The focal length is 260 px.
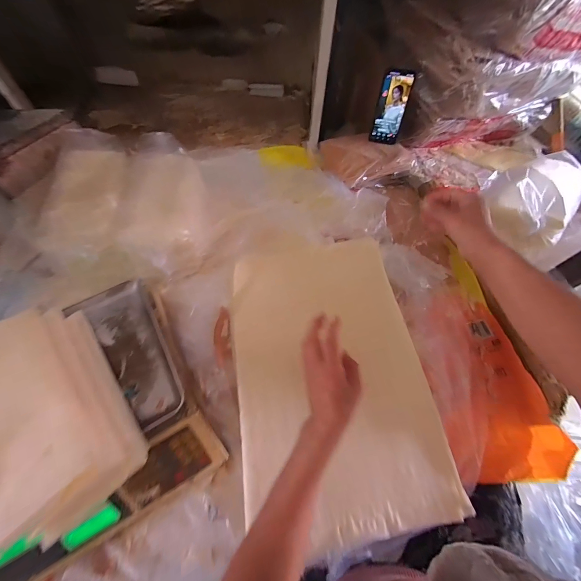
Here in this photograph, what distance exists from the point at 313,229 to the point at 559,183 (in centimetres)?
44.2

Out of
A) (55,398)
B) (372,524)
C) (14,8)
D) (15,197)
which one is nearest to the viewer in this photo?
(55,398)

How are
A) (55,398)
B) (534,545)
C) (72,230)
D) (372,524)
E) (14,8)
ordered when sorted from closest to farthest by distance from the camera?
1. (55,398)
2. (372,524)
3. (72,230)
4. (534,545)
5. (14,8)

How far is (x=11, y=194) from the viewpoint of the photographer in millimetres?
507

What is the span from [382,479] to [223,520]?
247 mm

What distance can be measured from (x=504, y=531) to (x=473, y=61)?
2.876ft

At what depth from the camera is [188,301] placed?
52.4 centimetres

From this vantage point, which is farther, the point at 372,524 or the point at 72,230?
the point at 72,230

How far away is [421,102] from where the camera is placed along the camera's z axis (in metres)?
0.678

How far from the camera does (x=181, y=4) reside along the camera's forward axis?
0.813m

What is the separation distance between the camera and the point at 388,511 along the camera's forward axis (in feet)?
1.307

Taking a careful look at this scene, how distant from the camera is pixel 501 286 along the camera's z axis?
341 mm

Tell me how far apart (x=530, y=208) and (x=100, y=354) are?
695mm

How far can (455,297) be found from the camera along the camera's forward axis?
1.823ft

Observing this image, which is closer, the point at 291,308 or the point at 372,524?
the point at 372,524

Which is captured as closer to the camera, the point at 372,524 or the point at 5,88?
the point at 372,524

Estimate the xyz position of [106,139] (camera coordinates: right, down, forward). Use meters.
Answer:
(-0.400, -0.328, 0.577)

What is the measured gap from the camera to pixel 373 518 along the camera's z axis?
39.3 cm

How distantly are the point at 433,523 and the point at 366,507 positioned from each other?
97 mm

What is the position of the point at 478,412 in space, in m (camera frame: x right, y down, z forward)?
(0.326, 0.212, 0.459)

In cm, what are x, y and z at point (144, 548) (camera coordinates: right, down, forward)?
(-20.3, 35.8, 36.8)

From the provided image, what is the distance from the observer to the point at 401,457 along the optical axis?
43.5 centimetres

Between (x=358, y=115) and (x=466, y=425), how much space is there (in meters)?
0.851
